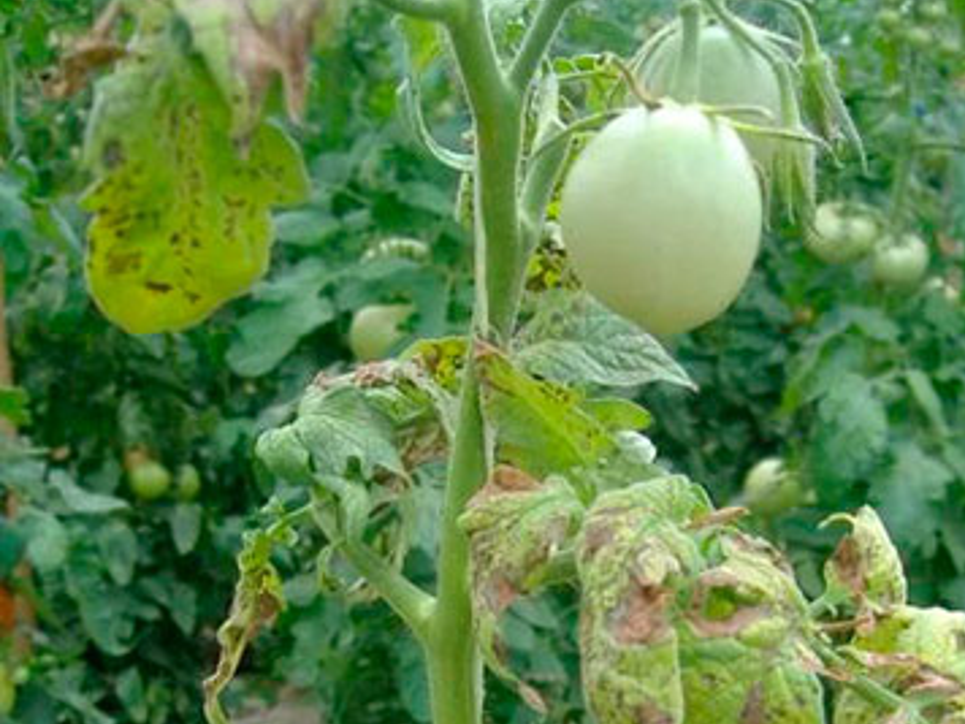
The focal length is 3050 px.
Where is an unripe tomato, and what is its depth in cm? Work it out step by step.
Pixel: (662, 218)
Edge pixels: (662, 107), (665, 332)
Size in the image = sqrt((665 - 662)^2 + (332 - 107)^2) = 225 px
Physical size ≈ 6.0 cm
Distance = focal length * physical size / size in the image = 3050 * 6.0 / 225 = 81.3 cm
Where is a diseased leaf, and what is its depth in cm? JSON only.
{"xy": [695, 654], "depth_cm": 76.5}
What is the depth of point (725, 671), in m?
0.764
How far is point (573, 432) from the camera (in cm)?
84.0
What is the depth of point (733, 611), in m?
0.773
